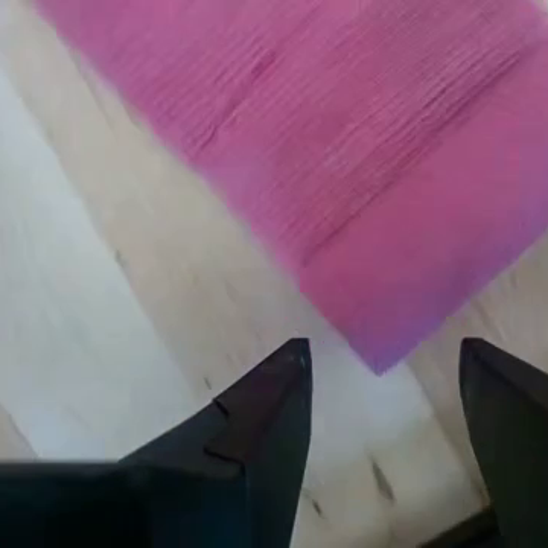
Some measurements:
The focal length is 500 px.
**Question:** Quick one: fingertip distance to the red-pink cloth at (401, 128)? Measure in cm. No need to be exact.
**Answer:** roughly 6 centimeters

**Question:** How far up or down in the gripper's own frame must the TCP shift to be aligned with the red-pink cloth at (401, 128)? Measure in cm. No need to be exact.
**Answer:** up: 5 centimeters

